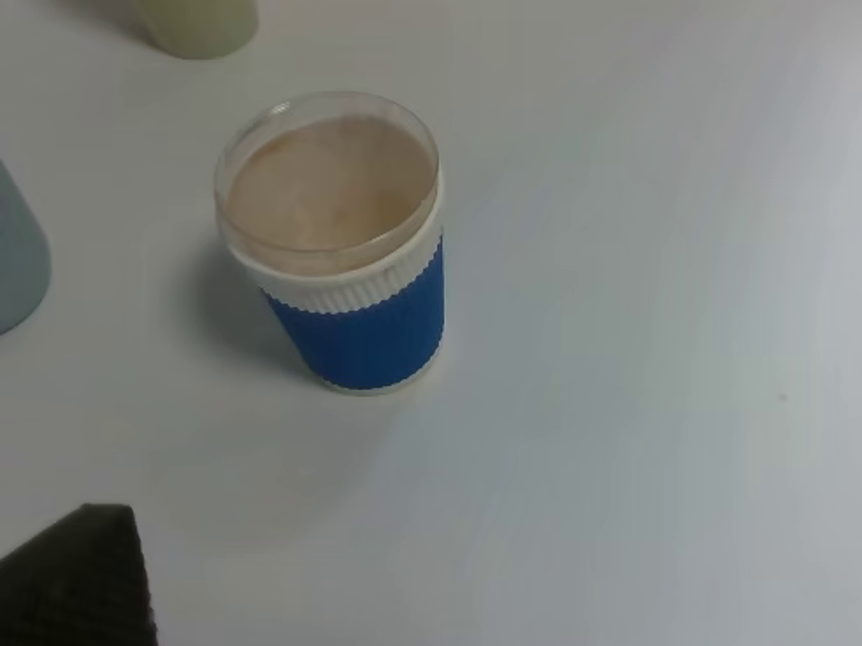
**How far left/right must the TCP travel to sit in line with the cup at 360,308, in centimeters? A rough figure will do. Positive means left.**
7

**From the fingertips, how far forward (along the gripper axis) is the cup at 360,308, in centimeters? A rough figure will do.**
22

